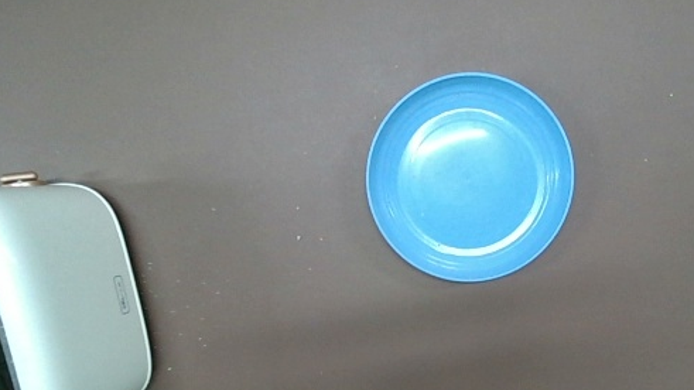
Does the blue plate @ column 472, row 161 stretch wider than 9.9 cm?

Yes

